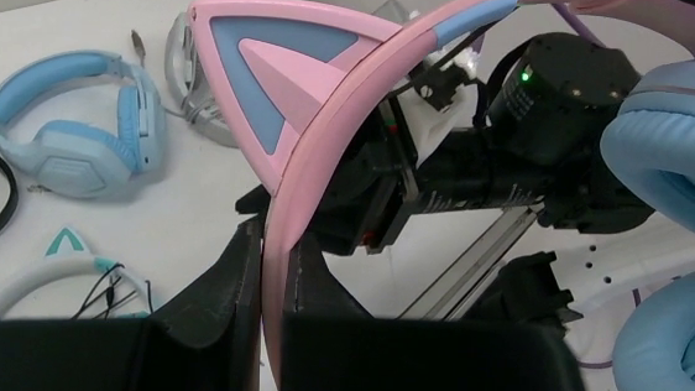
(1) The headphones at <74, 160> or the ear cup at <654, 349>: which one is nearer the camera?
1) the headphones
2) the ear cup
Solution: 2)
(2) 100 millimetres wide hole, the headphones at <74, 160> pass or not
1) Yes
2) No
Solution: 2)
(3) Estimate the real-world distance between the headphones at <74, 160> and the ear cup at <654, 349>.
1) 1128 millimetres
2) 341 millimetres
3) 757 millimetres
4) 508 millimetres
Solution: 4)
